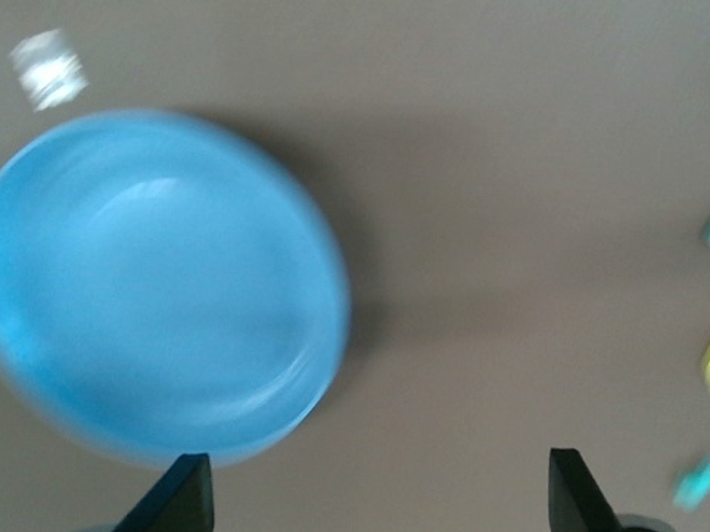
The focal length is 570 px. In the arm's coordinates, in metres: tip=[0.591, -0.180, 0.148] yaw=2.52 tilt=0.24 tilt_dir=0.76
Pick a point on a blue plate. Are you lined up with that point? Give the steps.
Blue plate: pixel (158, 285)
Spot straight below the gripper: (413, 271)
Gap right in the image ~ -0.141 m
Gap up in the image ~ -0.005 m
Image right, in the arm's axes = (cos(yaw), sin(yaw)) = (cos(2.52), sin(2.52)) = (-0.813, 0.582)
Image up, in the arm's axes = (-sin(yaw), cos(yaw)) = (-0.582, -0.813)
Move = gap right * image right + gap up * image up = -0.141 * (-0.813, 0.582) + (-0.005) * (-0.582, -0.813) = (0.118, -0.078) m
Goal = tip + move = (0.591, -0.180) + (0.118, -0.078) = (0.709, -0.258) m
Length of the move = sqrt(0.118**2 + (-0.078)**2) = 0.141 m
Lined up (within 0.02 m)? 0.141 >= 0.02, so no
